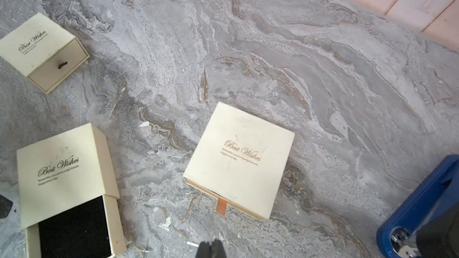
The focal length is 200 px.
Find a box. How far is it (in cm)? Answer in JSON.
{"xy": [236, 164], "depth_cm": 21.2}
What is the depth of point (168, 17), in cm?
34.2
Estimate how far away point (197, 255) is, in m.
0.084
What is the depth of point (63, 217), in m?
0.207
